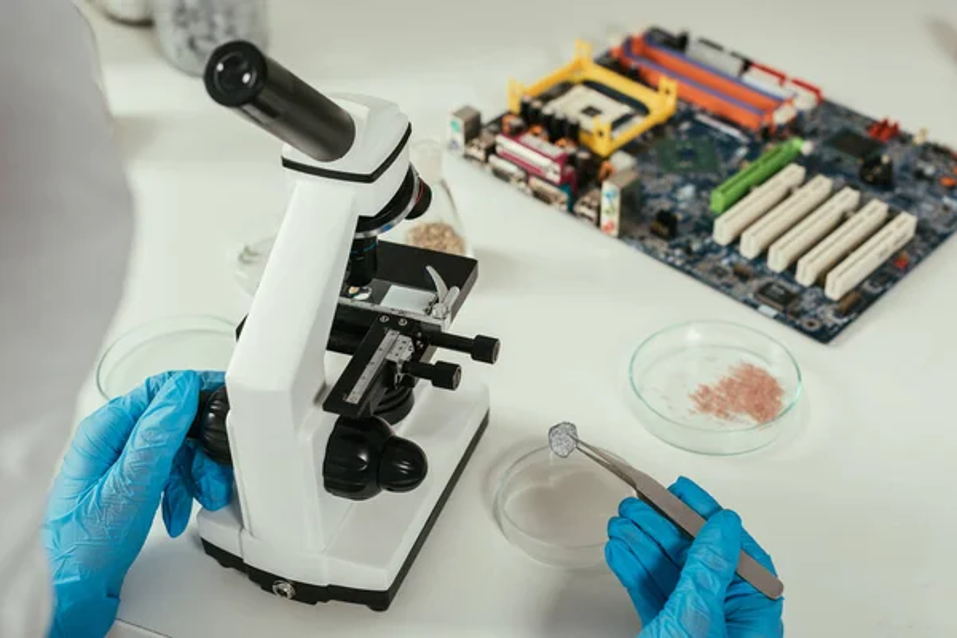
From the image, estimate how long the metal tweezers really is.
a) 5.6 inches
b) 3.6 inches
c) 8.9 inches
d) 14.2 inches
a
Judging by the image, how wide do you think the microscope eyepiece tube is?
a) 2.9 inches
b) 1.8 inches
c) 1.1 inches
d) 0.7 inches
c
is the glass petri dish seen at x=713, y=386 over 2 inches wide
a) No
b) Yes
b
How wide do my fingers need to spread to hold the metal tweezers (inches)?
0.4 inches
